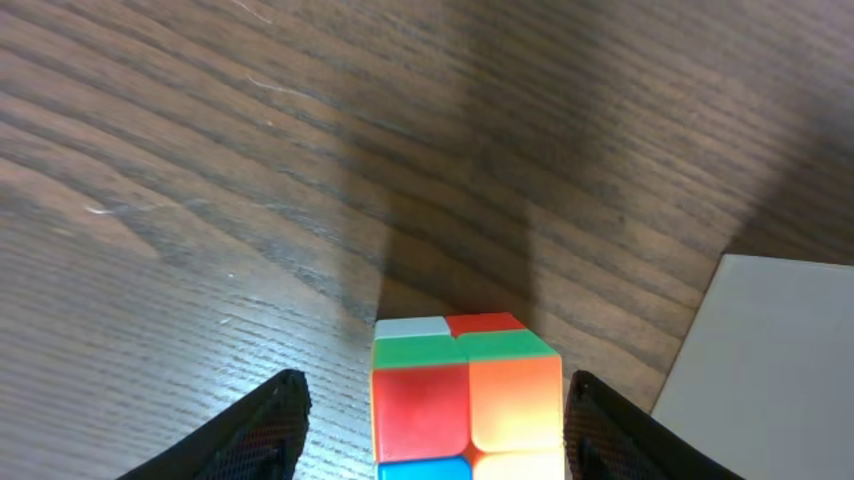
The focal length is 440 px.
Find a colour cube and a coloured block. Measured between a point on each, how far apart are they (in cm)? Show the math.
Colour cube: pixel (467, 374), depth ≈ 10.9 cm
Coloured block: pixel (422, 420), depth ≈ 10.8 cm
Gap in the image plane ≈ 1.6 cm
Depth gap = 10.9 − 10.8 = 0.1 cm
Distance = √(gap in the image plane² + depth gap²) = √(1.6² + 0.1²) = 1.6 cm
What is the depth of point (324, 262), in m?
0.153
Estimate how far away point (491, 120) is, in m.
0.156
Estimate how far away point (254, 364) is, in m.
0.152
